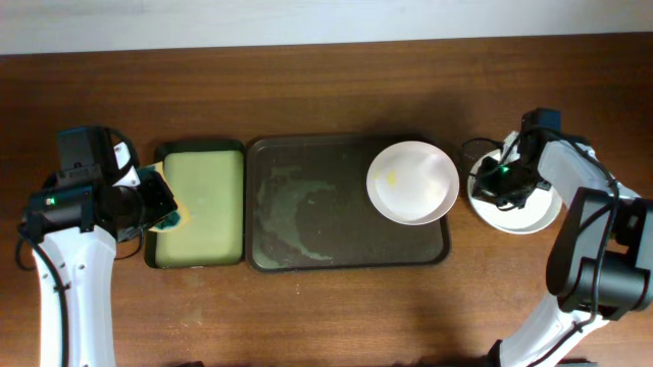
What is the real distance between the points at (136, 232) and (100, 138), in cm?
15.5
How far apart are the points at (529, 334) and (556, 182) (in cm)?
20.8
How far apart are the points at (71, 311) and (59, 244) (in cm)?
7.0
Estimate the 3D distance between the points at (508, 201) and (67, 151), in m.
0.711
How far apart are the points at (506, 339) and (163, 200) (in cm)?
53.5
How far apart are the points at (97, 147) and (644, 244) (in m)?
0.622
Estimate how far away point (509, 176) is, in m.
0.811
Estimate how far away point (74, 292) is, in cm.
43.2
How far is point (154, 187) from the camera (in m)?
0.654
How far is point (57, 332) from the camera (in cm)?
41.5
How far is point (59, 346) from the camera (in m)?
0.410
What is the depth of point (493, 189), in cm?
85.2
